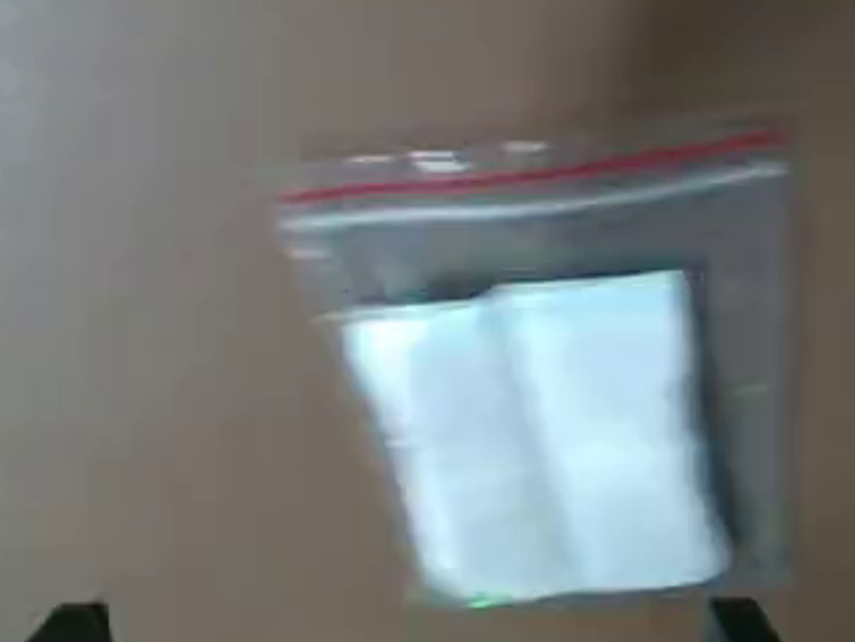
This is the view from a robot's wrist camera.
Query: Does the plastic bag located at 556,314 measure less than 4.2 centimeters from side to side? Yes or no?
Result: no
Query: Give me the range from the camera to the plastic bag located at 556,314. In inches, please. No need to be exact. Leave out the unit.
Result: 8
